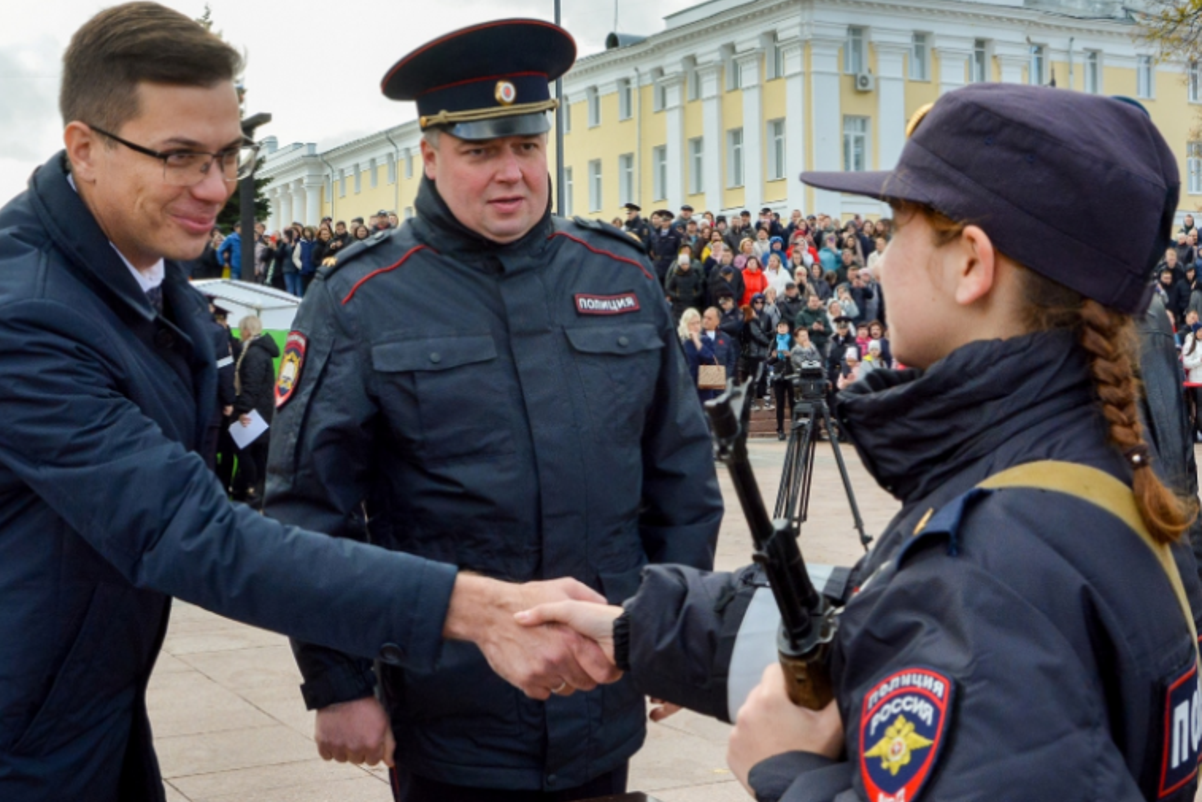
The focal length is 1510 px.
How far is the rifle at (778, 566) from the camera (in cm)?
152.0
